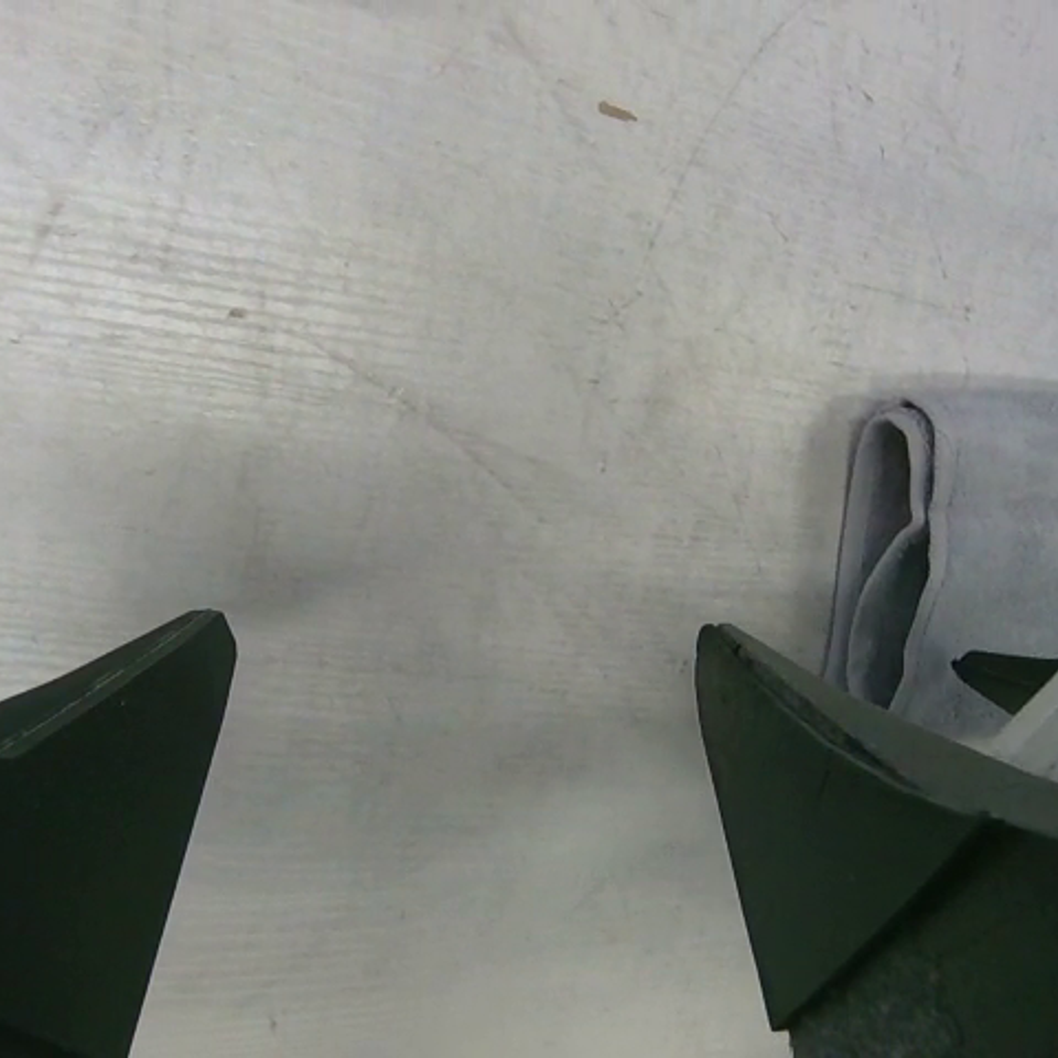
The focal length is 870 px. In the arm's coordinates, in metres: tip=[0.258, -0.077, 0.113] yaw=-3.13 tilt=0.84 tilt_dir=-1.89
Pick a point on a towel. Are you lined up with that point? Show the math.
Towel: at (1021, 530)
Going straight down, the gripper lands at: (356, 563)
Error right in the image ~ 0.230 m
Error up in the image ~ 0.004 m
Image right, in the arm's axes = (cos(yaw), sin(yaw)) = (cos(-3.13), sin(-3.13)) = (-1.000, -0.012)
Image up, in the arm's axes = (-sin(yaw), cos(yaw)) = (0.012, -1.000)
Move = error right * image right + error up * image up = 0.230 * (-1.000, -0.012) + 0.004 * (0.012, -1.000) = (-0.230, -0.007) m
Target = tip + move = (0.258, -0.077) + (-0.230, -0.007) = (0.028, -0.084) m
Distance to move = sqrt((-0.230)**2 + (-0.007)**2) = 0.230 m
Lined up (within 0.02 m)? 0.230 >= 0.02, so no
